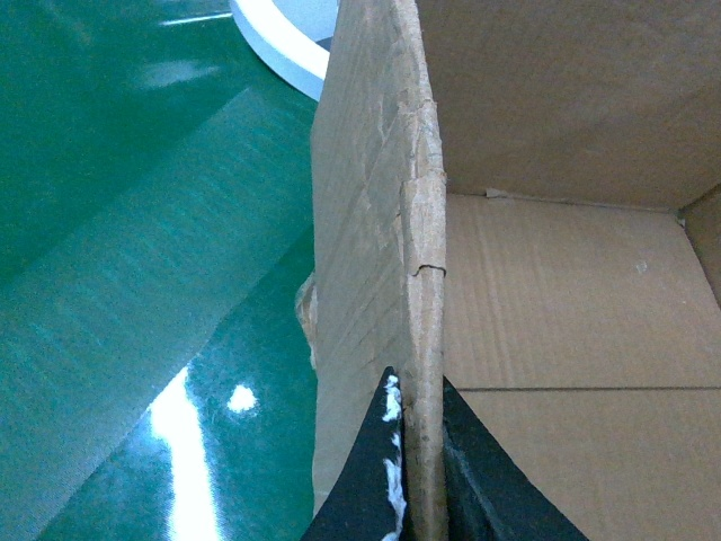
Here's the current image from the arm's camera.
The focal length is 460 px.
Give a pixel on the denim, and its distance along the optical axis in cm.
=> No denim in this image.
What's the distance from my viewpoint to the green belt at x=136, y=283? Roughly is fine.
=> 33 centimeters.
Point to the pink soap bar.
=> Not found.
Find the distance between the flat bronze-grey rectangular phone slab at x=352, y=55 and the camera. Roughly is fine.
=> Not in the image.
